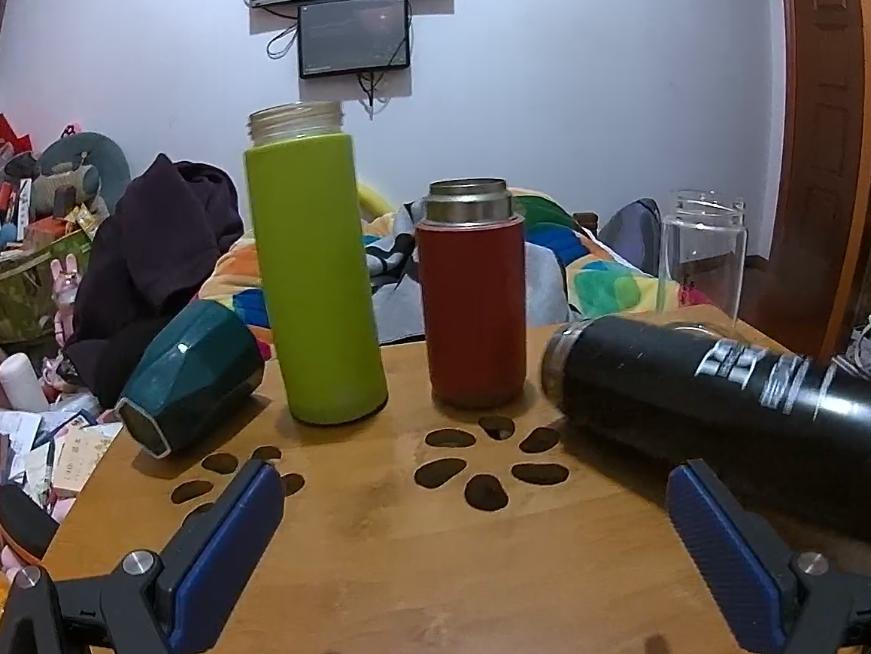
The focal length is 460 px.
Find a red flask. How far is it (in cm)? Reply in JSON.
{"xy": [469, 235], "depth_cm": 22.7}
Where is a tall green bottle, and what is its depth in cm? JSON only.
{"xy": [298, 157], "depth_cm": 20.2}
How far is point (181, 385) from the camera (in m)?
0.22
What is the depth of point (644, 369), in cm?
19.2
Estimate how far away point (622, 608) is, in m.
0.14
